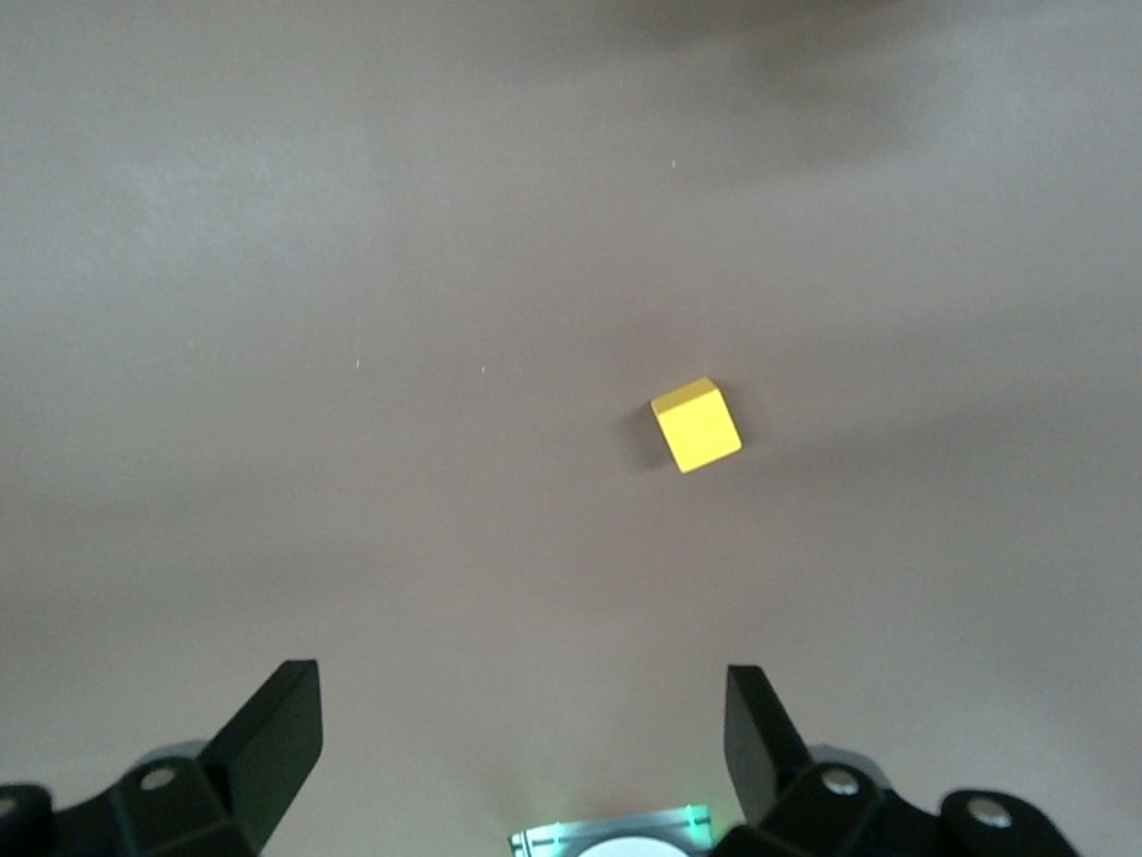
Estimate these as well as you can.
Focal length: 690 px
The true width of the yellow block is 2in.
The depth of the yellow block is 20in.
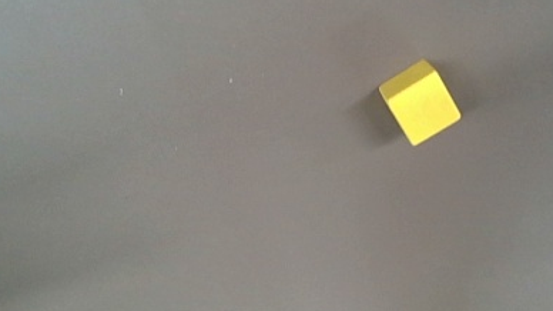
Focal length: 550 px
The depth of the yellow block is 19in.
